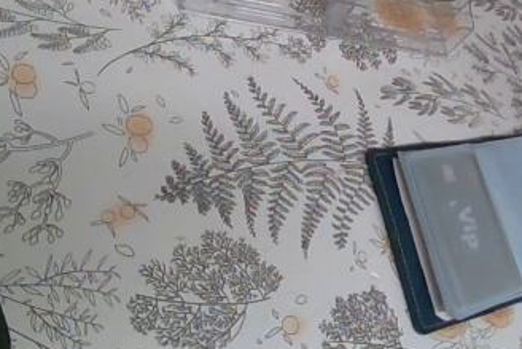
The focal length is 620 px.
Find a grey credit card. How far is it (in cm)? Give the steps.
Pixel: (476, 273)
Edge pixels: (431, 150), (489, 306)
Span in pixels = sqrt((489 - 431)**2 + (306 - 150)**2) = 166 px
Actual span ~ 9.4 cm
Distance from the camera = focal length * actual span / span in pixels = 620 * 9.4 / 166 = 35.1 cm
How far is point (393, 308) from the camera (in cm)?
33.1
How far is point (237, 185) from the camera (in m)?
0.32
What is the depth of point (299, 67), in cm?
36.9
